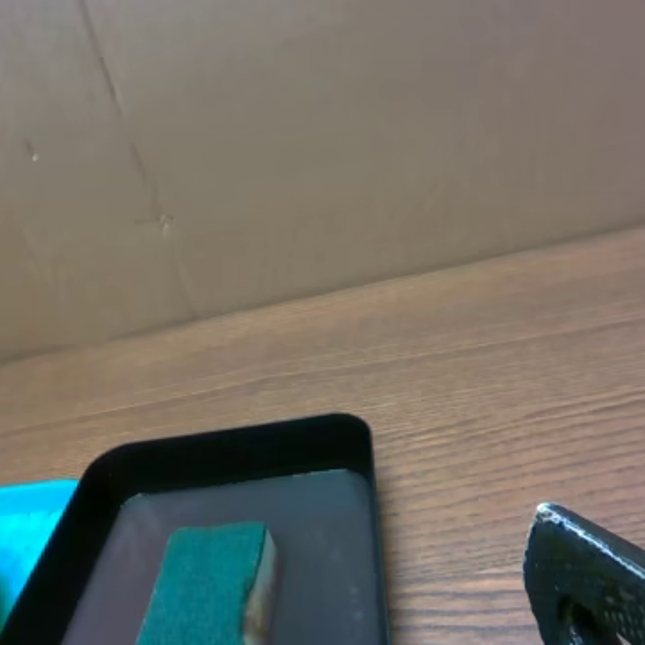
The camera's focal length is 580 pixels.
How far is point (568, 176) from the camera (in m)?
0.546
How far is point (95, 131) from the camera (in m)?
0.568
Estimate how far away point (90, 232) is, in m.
0.621
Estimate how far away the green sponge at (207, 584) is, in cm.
28.8
